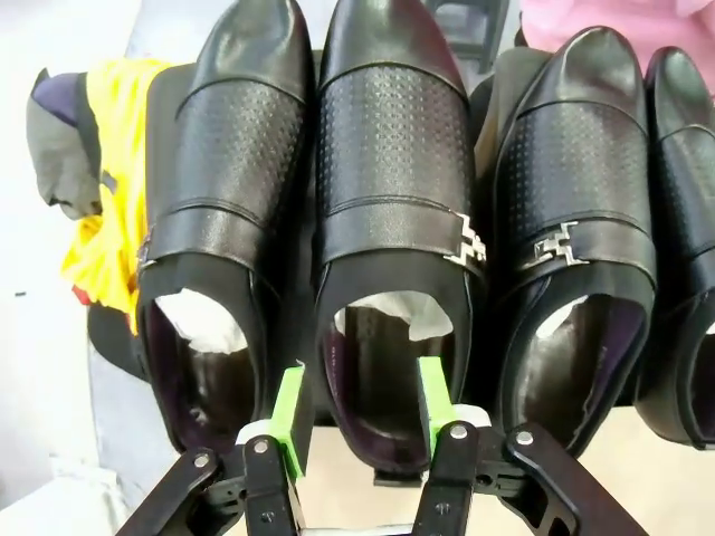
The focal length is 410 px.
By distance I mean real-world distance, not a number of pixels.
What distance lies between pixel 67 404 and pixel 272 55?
1.701 meters

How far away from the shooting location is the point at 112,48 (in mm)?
1327

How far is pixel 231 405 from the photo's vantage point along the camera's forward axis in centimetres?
23.7

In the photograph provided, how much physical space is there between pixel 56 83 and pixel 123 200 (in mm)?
256

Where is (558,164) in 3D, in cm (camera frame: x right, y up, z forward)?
(10.6, 5.9, 19.4)

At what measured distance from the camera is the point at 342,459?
0.344 metres

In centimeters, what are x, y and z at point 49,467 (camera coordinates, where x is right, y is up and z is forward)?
(-138.4, -86.1, 128.3)

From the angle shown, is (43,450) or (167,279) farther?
(43,450)

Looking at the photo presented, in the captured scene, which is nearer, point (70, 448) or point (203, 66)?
point (203, 66)

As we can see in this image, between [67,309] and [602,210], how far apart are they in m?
1.688

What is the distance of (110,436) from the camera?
50.10 inches

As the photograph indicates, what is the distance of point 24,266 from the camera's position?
130.2cm

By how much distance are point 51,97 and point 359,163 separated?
0.655 meters

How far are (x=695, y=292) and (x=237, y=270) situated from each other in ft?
0.813

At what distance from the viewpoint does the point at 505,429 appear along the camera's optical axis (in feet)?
0.629

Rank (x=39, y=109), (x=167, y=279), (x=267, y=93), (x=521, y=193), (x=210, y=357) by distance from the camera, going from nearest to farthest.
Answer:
(x=167, y=279) → (x=267, y=93) → (x=521, y=193) → (x=210, y=357) → (x=39, y=109)

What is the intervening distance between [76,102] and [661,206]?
0.758m

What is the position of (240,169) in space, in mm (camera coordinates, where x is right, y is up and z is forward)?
(-55, 49, 178)

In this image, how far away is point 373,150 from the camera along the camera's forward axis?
0.170 metres

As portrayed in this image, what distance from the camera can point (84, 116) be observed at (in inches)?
20.43

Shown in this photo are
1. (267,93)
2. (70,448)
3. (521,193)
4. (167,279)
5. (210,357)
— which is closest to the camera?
(167,279)

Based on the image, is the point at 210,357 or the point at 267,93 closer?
the point at 267,93

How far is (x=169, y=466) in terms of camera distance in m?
1.260
